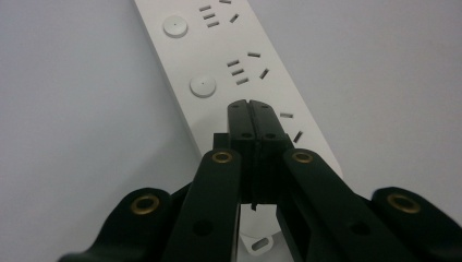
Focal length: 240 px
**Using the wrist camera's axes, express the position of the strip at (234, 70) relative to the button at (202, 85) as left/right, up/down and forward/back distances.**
Right: 19 millimetres, then up: 10 millimetres, then forward: 6 millimetres

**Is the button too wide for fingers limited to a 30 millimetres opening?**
Nope

